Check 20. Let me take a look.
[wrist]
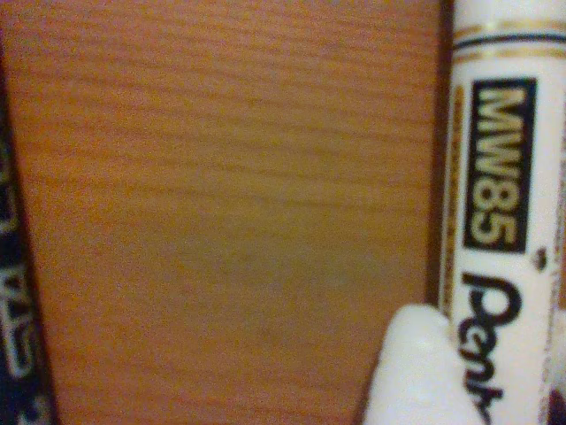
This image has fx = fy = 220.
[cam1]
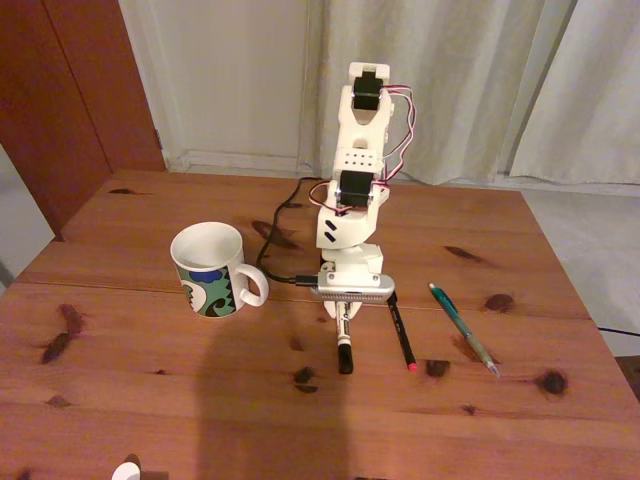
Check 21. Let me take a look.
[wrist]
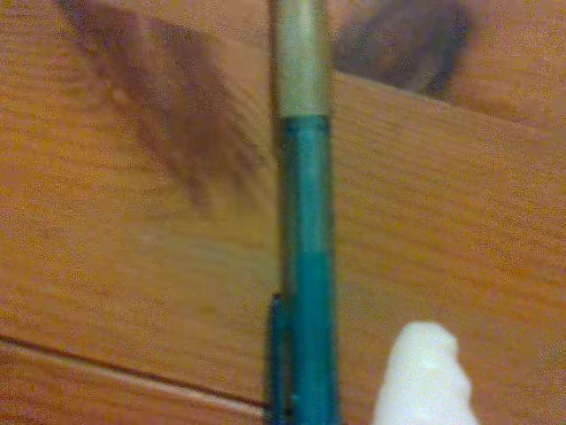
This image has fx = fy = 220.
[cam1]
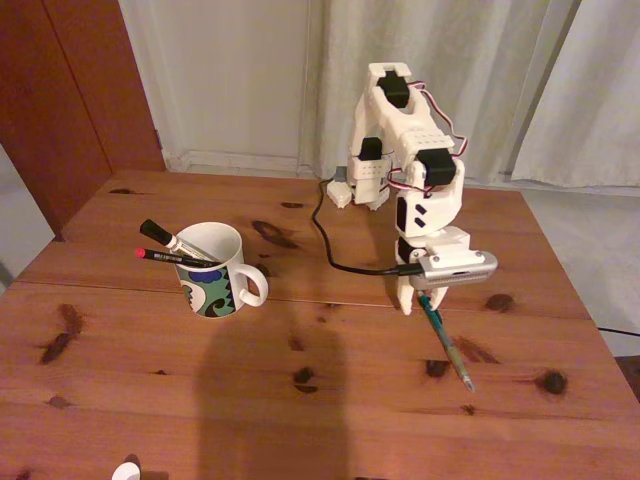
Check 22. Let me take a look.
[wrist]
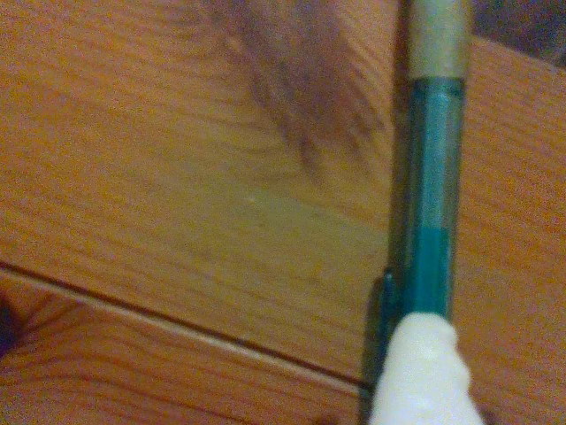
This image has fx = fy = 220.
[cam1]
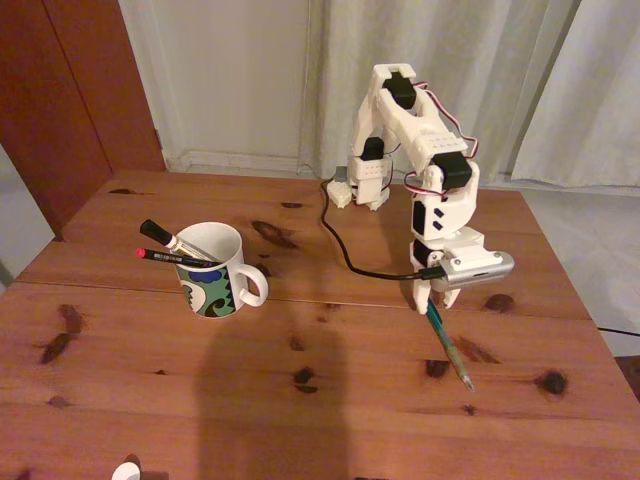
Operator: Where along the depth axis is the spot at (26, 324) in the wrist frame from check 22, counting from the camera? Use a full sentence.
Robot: The spot at (26, 324) in the wrist frame from check 22 is at a depth of 70 millimeters.
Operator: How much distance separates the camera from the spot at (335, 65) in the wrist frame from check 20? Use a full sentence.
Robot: The camera sees the spot at (335, 65) in the wrist frame from check 20 at a depth of 76 millimeters.
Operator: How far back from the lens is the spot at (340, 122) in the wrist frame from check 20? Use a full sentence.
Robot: The depth of the spot at (340, 122) in the wrist frame from check 20 is 78 millimeters.
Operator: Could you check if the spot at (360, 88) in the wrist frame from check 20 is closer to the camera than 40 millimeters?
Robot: no
